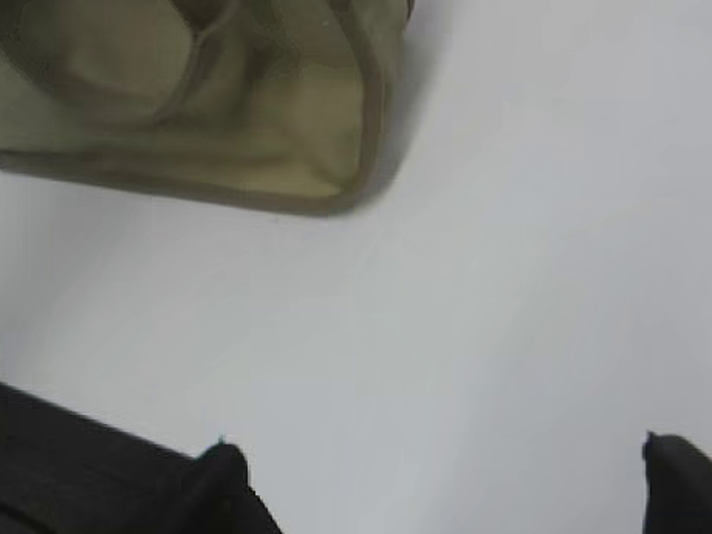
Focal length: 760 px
- The gripper must shift which way to line up with the bag @ (192, 109), left or right?
- Left.
- How far forward of the tool tip is the bag @ (192, 109), along the tool axis?
- 310mm.
